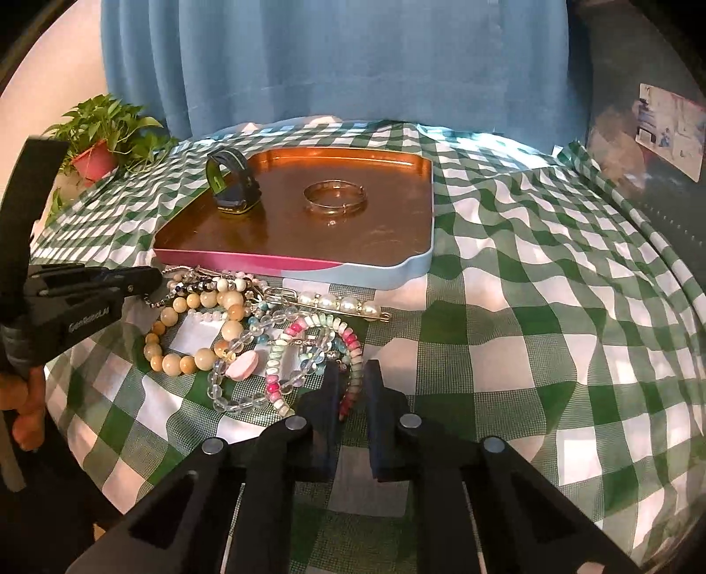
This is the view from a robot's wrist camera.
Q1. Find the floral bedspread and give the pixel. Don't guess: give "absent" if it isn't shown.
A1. absent

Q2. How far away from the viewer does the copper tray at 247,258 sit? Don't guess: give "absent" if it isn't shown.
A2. That's 17.2 cm.

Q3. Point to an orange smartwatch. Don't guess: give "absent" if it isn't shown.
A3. absent

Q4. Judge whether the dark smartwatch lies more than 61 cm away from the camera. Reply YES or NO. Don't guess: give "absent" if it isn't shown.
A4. NO

